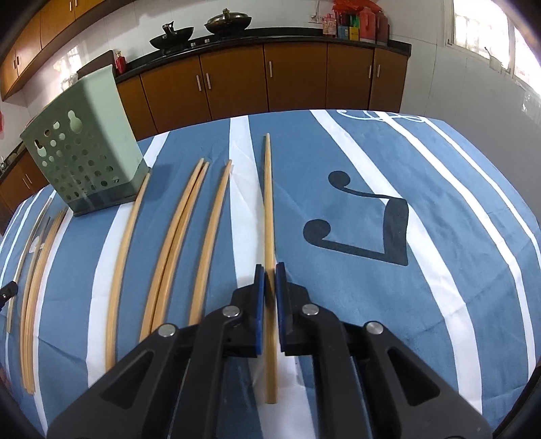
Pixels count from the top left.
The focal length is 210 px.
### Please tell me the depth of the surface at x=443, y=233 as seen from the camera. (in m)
0.138 m

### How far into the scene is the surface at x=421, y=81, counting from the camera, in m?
0.987 m

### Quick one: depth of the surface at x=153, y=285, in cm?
12.3 cm

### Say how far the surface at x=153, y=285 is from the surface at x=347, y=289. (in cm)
13.0 cm

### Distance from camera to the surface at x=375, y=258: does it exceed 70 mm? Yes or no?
Yes

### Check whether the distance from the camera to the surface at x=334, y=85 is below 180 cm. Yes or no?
Yes

